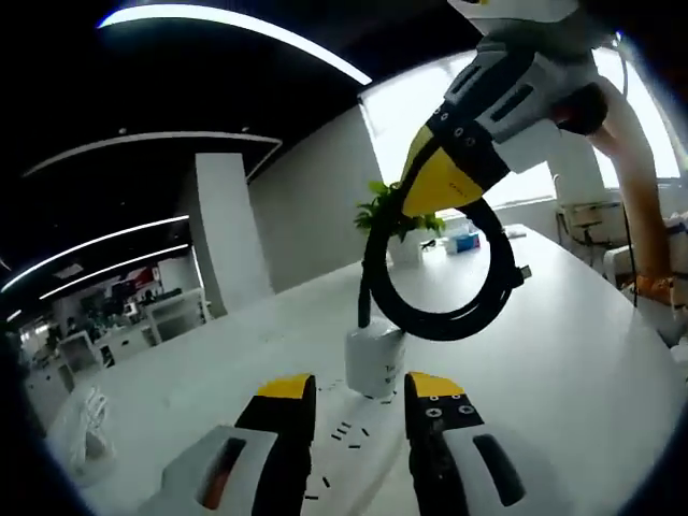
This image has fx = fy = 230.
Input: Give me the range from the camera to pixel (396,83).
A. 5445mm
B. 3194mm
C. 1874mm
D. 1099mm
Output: C.
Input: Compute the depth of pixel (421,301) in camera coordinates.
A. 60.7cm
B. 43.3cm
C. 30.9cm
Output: B.
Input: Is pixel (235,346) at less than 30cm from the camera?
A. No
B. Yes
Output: A.
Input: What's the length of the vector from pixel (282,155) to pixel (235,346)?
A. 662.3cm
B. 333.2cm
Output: B.
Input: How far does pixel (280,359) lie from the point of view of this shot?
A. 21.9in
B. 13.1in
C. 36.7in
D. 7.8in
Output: B.
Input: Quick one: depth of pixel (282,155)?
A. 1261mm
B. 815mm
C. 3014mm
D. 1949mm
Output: C.
